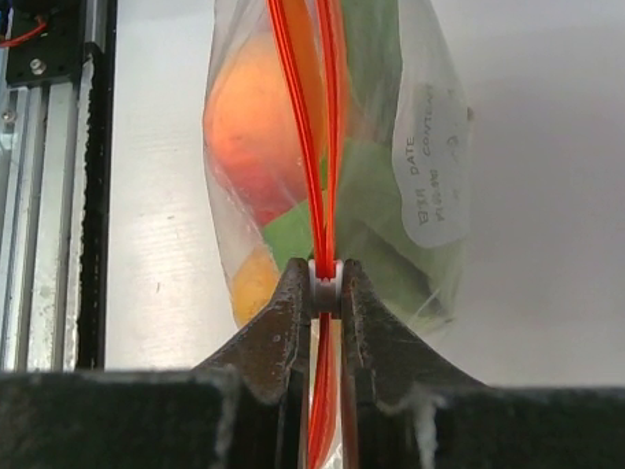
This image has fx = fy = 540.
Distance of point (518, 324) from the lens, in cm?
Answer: around 38.7 centimeters
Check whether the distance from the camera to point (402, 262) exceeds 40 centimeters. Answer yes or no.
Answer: no
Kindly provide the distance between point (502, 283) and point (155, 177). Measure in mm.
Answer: around 295 millimeters
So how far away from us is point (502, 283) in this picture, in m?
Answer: around 0.397 meters
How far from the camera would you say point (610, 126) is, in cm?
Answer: around 42.3 centimeters
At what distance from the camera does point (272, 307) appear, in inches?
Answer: around 4.2 inches
